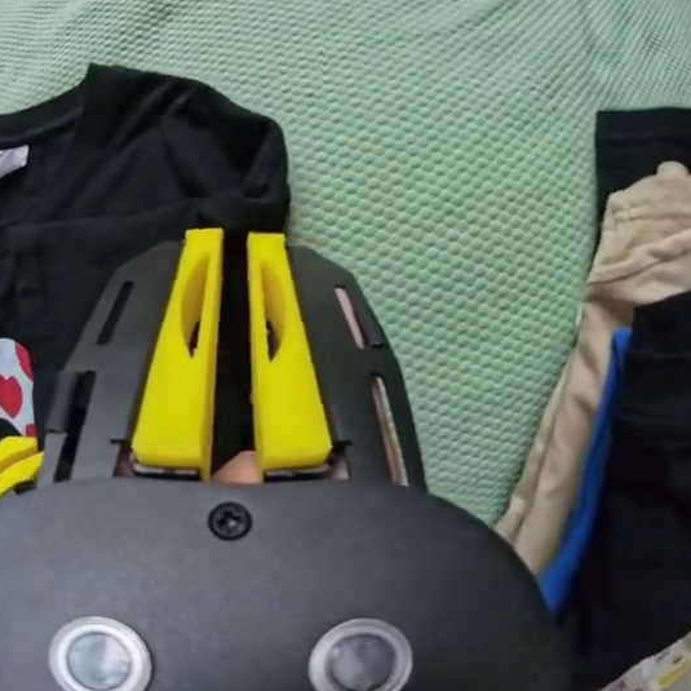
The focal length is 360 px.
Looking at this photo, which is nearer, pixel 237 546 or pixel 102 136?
pixel 237 546

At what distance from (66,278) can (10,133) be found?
0.455 ft

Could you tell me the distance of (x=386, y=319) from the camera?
0.199m

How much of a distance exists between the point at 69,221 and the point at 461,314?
0.254 m

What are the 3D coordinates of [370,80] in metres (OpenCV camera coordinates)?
(0.024, -0.153, 0.179)

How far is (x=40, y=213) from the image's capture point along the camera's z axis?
0.176 m

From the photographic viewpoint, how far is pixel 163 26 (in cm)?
16.1

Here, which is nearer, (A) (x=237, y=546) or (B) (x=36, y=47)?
(A) (x=237, y=546)

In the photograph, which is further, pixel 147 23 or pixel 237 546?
pixel 147 23

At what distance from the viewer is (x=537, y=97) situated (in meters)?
0.185

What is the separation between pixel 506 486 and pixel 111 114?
1.178 ft

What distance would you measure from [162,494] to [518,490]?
21.8cm

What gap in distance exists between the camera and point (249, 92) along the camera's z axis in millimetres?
177

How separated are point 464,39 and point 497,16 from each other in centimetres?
4.0

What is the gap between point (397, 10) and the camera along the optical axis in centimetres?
17.2

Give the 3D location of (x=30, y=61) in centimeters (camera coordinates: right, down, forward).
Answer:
(-25.3, -22.5, 15.2)

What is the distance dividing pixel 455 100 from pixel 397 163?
0.191 ft

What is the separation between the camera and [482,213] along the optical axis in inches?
7.65

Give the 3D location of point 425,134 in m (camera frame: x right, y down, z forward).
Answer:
(0.053, -0.116, 0.186)

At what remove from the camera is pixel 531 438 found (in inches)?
8.73

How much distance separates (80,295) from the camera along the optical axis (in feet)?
0.621
